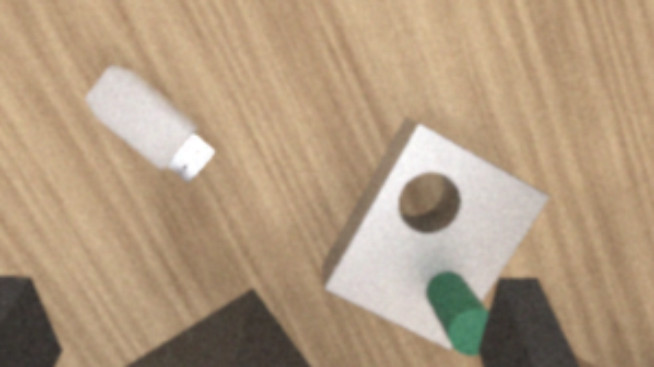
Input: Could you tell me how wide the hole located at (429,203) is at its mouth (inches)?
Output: 0.8
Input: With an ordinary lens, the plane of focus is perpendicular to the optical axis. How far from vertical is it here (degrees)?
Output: 78
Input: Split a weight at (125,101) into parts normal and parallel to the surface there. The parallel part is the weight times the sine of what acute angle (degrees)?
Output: 0
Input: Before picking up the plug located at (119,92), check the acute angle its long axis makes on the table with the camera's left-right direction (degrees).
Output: 42
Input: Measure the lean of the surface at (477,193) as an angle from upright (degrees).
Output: 90
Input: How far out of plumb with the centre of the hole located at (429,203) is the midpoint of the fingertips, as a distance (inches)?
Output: 1.9
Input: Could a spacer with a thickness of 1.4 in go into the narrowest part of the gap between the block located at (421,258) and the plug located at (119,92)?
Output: yep
